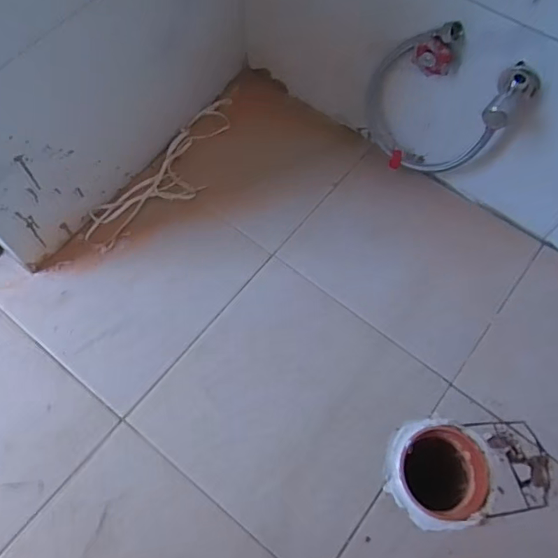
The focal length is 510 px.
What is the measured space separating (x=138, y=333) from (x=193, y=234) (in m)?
0.167

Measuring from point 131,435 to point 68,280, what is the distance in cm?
24.2

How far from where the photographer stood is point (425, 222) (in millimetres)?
792

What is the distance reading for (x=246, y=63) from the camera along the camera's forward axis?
909 millimetres

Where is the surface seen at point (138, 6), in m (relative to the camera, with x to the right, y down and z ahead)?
(-0.167, -0.323, 0.602)

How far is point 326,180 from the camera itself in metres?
0.824

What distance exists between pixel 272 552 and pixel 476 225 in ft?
1.813

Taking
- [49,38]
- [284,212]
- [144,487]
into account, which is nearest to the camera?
[49,38]

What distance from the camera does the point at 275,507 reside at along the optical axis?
596 millimetres

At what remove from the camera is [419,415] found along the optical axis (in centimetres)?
65.2

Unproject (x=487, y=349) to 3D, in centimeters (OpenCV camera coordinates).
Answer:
(29.2, 9.8, 71.2)

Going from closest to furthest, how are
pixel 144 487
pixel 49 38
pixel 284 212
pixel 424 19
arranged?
pixel 49 38 → pixel 144 487 → pixel 424 19 → pixel 284 212

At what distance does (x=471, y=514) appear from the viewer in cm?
59.9

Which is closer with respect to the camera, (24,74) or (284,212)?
(24,74)

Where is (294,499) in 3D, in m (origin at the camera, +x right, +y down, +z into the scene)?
(0.018, 0.260, 0.600)

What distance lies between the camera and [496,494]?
60.8cm

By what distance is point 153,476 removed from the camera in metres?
0.603

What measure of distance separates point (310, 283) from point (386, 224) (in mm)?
160

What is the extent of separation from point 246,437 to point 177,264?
261 millimetres

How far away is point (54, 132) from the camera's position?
61.1 cm

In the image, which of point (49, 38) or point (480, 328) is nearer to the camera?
point (49, 38)

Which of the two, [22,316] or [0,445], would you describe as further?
[22,316]

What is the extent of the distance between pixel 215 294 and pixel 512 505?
0.450 meters
